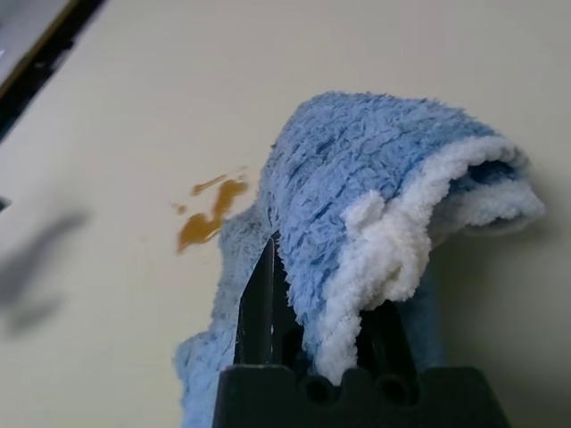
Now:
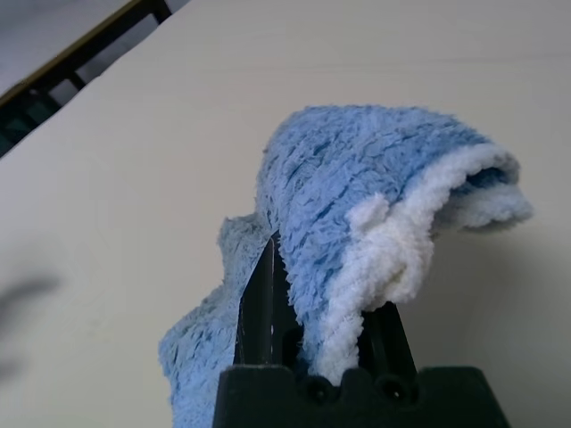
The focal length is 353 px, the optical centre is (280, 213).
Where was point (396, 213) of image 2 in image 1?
moved
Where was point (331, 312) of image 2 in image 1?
moved
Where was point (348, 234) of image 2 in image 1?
moved
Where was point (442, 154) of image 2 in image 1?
moved
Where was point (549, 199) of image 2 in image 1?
out of view
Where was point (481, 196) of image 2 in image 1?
moved
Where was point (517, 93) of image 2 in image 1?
out of view
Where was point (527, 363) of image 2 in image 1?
out of view
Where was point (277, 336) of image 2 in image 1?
on the gripper
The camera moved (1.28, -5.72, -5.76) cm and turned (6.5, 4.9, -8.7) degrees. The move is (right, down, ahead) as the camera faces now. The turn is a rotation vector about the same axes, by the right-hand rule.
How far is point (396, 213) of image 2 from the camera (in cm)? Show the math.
Match in image 1: it moved, so can't triangulate
Depth ≈ 8.2 cm
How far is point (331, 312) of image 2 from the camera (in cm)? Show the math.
Match in image 1: it moved, so can't triangulate
Depth ≈ 7.3 cm
